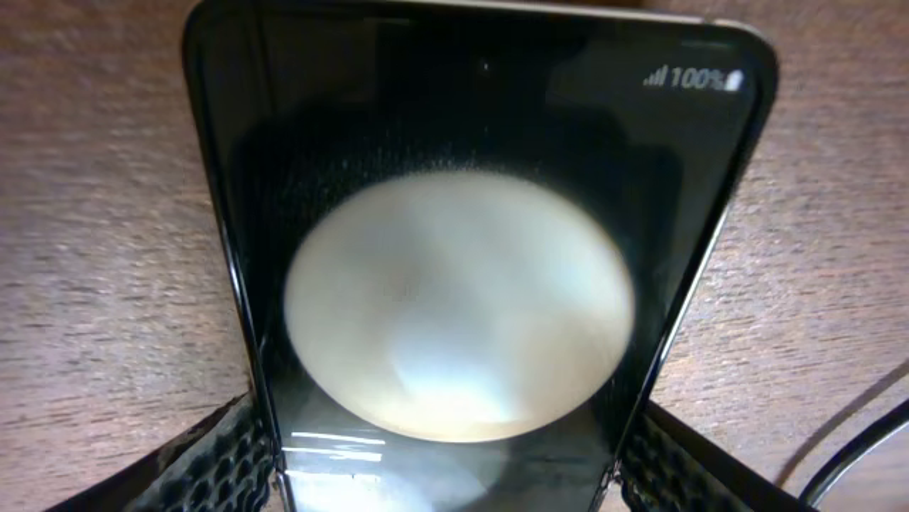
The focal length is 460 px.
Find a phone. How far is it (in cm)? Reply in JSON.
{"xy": [598, 101], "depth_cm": 5.7}
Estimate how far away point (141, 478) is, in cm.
6.1
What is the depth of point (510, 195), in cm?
6.2
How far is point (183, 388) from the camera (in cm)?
9.1
